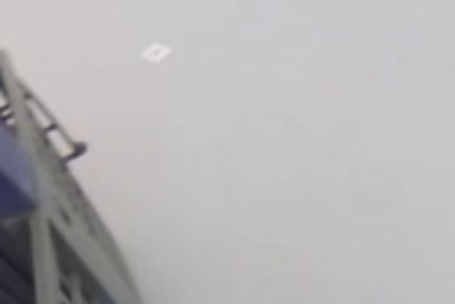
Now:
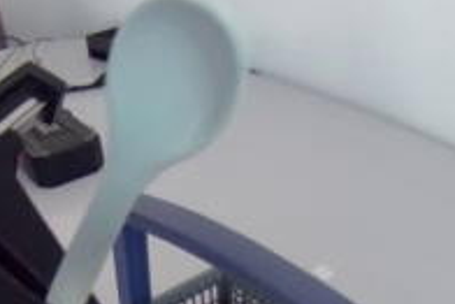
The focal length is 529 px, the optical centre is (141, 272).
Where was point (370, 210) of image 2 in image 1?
out of view
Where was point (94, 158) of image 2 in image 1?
out of view
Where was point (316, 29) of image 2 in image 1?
out of view
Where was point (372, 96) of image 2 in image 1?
out of view
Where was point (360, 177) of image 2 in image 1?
out of view
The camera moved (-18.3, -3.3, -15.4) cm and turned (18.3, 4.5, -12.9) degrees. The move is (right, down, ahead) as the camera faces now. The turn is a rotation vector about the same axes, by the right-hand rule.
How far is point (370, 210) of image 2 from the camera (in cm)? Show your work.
Same point in image 1: out of view, so can't triangulate
Depth by eye ≈ 58.8 cm
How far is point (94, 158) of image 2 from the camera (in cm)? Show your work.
Same point in image 1: out of view, so can't triangulate
Depth by eye ≈ 72.0 cm
